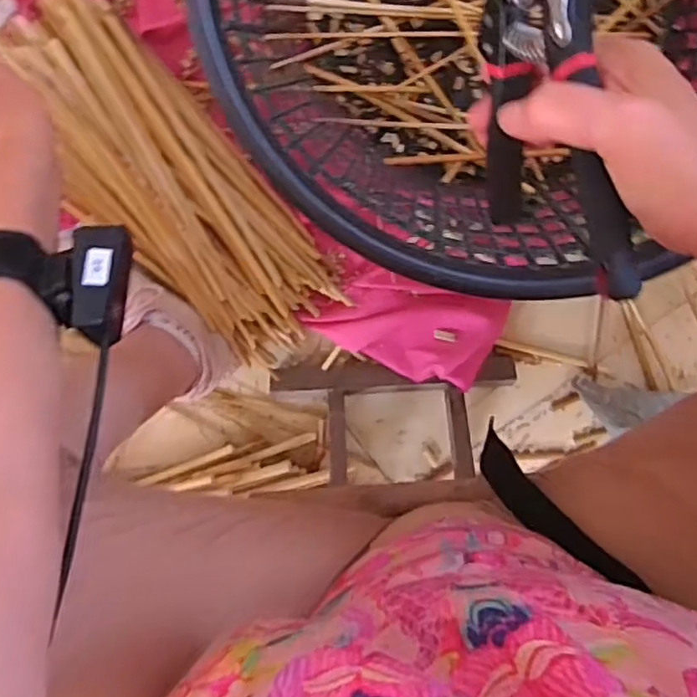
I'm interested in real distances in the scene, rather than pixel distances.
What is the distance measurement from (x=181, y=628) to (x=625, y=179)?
1.078 feet

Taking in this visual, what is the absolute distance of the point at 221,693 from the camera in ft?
0.919

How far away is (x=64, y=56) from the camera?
562 millimetres

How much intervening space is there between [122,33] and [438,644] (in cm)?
56.0

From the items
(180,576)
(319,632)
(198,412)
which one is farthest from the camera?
(198,412)

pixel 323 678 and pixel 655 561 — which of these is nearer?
pixel 323 678

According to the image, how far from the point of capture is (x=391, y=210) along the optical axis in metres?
0.526

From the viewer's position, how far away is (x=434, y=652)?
0.325m

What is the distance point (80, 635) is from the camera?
1.185 ft

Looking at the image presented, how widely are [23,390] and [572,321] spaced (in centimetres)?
57.7

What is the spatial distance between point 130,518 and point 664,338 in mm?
626

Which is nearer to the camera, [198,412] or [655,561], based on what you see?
[655,561]

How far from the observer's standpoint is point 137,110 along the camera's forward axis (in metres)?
0.593

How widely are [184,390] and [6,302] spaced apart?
30.4 cm

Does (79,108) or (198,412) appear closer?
(79,108)

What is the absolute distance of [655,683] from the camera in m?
0.265

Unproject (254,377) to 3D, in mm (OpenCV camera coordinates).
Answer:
(-103, 21, 755)

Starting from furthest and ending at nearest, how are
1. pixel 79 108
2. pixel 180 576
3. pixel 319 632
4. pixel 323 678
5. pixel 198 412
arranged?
pixel 198 412, pixel 79 108, pixel 180 576, pixel 319 632, pixel 323 678

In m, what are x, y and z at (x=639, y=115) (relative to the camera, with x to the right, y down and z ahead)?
(0.104, -0.083, 0.206)

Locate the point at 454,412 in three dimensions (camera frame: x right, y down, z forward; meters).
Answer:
(0.116, 0.057, 0.709)

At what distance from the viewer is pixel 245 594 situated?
424 mm

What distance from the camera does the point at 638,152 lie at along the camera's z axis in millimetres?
210

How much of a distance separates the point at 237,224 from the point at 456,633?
436mm
